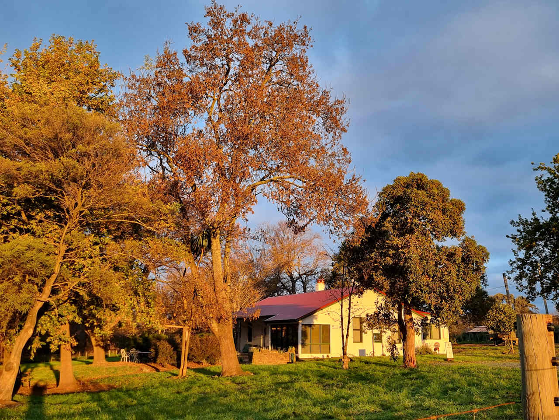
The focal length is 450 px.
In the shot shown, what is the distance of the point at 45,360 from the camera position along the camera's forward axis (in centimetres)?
3425

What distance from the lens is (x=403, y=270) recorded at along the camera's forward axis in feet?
72.1

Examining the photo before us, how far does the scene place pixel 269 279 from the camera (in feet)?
177

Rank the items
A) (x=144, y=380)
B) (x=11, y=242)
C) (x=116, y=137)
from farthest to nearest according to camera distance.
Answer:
(x=144, y=380)
(x=116, y=137)
(x=11, y=242)

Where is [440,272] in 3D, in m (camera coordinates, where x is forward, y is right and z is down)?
(21.11, 7.59, 2.94)

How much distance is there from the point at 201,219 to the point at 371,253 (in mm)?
9455

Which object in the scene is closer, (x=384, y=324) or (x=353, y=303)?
(x=384, y=324)

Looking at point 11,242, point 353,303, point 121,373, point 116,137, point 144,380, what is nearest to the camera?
point 11,242

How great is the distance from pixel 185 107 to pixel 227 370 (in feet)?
37.4

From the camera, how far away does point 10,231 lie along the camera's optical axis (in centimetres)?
1557

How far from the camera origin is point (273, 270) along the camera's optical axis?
176 ft

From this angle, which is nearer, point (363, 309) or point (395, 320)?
point (395, 320)

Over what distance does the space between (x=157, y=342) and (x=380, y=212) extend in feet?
54.2

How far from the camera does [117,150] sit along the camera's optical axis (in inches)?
620

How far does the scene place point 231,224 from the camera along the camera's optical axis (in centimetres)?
1867

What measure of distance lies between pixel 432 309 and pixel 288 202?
883 cm

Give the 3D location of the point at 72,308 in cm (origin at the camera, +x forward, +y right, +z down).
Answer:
(1631, -755, 357)

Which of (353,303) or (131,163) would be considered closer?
(131,163)

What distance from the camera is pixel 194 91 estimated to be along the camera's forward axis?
1894 cm

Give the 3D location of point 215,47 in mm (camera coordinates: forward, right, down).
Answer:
(19438, -2759, -7027)

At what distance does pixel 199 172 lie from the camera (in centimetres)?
1727

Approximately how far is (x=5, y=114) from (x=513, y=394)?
735 inches

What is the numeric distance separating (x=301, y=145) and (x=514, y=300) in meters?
54.4
